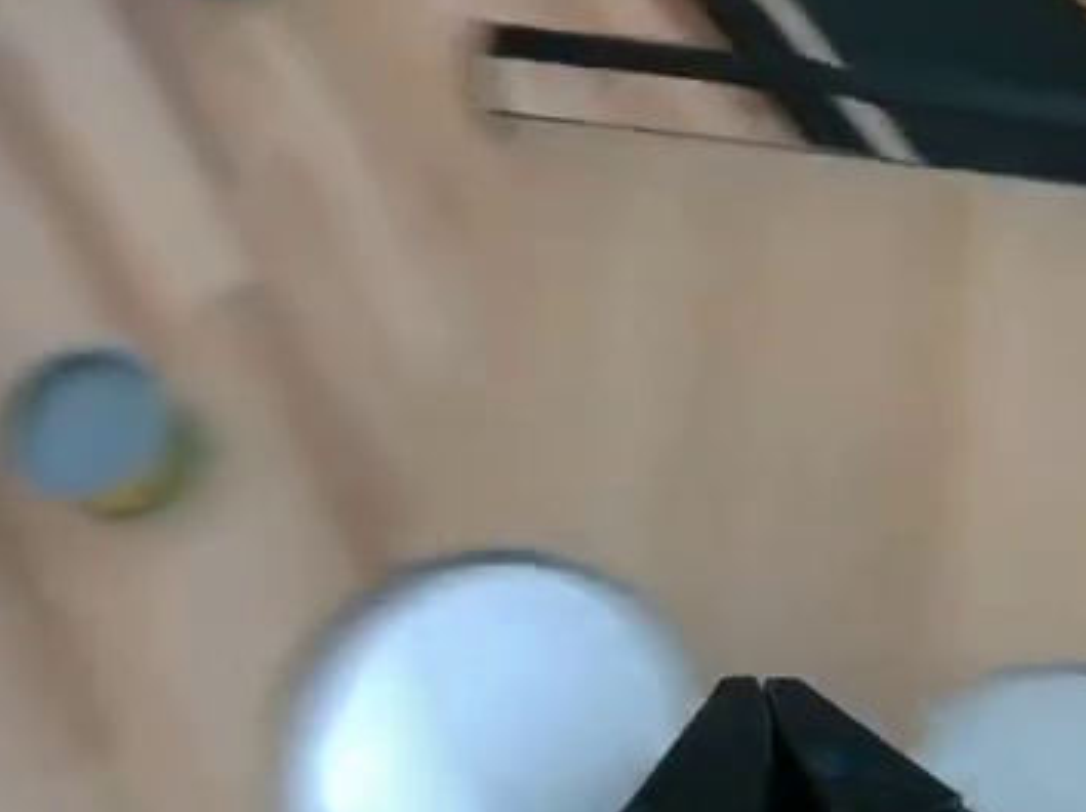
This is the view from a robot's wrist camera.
The can at (106, 444) has a depth from the camera of 16 in.
